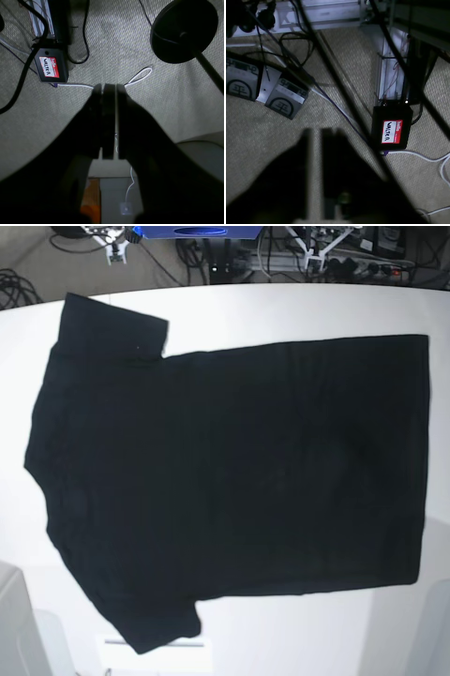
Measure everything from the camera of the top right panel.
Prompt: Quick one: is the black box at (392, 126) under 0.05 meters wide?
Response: No

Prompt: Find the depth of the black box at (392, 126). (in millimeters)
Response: ~585 millimeters

